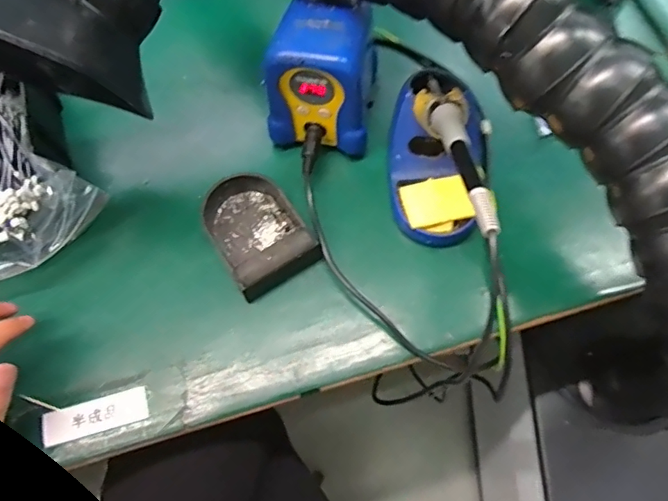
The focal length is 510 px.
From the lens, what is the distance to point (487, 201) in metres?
0.320

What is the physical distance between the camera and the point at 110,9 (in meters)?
0.319

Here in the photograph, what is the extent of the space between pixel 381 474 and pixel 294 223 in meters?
0.832

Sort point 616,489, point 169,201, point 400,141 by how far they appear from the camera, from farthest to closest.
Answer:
point 616,489, point 169,201, point 400,141

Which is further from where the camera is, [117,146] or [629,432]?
[629,432]

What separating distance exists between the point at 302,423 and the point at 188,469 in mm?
645

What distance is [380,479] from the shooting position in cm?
110.2

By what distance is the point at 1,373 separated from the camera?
35.1cm

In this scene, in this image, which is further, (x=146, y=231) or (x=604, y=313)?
(x=604, y=313)

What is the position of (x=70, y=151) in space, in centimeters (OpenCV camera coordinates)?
(-27.1, -10.2, 52.9)

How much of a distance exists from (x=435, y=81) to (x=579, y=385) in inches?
18.18

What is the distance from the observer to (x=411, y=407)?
1085 mm

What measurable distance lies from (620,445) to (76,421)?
0.638m

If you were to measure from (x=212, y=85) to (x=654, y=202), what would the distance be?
44.0 centimetres

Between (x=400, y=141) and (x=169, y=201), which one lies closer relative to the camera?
(x=400, y=141)

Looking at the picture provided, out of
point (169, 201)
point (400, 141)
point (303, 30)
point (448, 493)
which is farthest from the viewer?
point (448, 493)

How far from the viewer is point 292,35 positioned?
1.339ft

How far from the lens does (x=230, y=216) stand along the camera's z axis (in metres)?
0.470

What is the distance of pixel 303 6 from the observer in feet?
1.393

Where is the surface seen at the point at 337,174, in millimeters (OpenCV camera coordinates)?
(4, -74, 497)

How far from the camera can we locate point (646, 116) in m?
0.330

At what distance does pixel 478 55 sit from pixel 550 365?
50.9cm

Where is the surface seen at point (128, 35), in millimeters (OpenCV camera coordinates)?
(-137, -143, 343)
